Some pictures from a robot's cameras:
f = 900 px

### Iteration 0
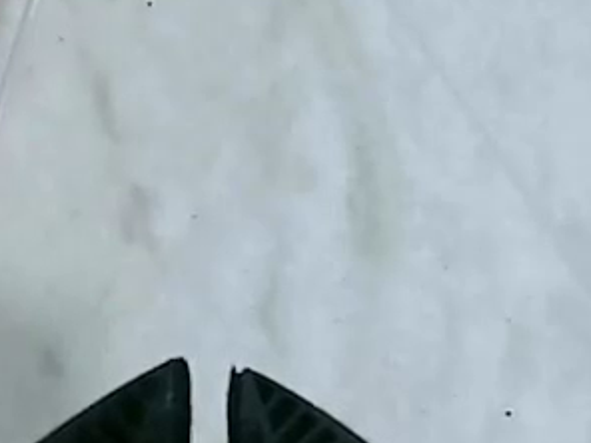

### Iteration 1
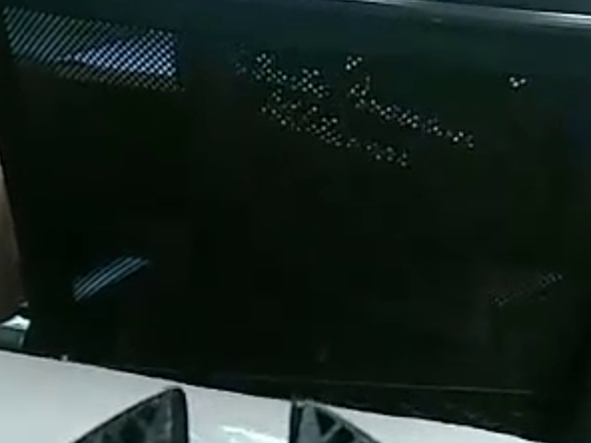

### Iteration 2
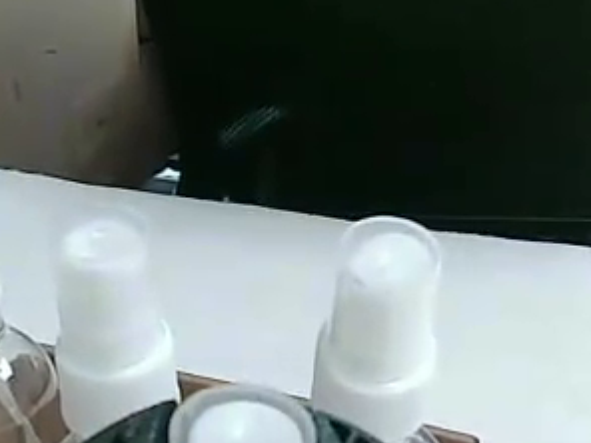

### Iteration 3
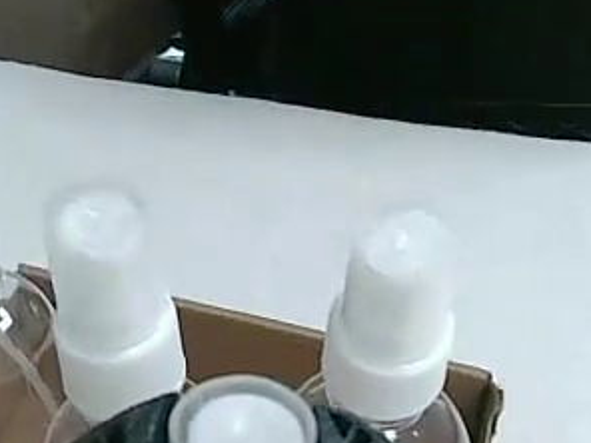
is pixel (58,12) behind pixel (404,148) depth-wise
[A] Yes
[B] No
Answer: A
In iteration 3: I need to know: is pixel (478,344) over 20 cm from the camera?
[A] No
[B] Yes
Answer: B
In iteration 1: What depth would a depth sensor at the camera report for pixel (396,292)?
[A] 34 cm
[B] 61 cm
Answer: B
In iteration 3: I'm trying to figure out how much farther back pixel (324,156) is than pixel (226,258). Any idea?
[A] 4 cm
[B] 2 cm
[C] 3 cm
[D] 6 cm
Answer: D
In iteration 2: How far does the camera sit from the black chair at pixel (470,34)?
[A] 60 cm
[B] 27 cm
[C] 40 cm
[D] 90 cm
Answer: A
